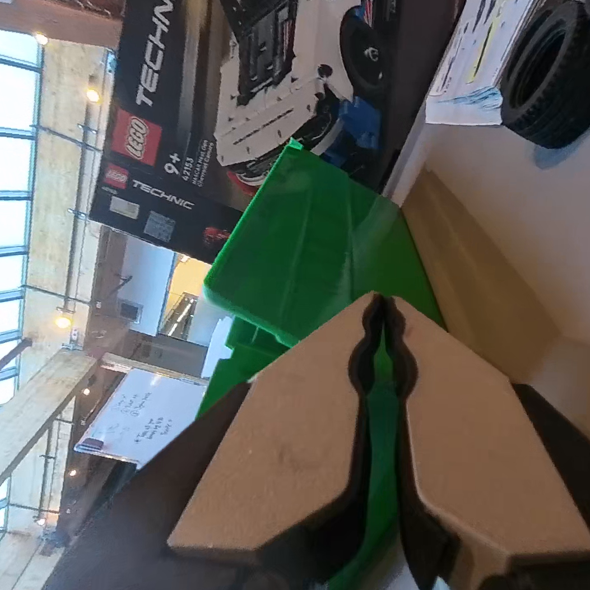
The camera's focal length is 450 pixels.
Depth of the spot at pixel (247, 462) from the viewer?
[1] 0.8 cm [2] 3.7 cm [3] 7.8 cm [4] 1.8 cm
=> 3
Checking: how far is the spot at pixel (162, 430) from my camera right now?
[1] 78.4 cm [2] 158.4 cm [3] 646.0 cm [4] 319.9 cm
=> 4
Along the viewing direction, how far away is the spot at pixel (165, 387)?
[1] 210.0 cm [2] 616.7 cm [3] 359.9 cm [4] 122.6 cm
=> 3
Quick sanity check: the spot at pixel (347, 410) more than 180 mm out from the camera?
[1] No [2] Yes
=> 1
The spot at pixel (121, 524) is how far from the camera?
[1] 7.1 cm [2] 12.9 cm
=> 1
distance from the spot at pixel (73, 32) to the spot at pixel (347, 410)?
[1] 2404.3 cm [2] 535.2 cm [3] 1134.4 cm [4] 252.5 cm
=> 2
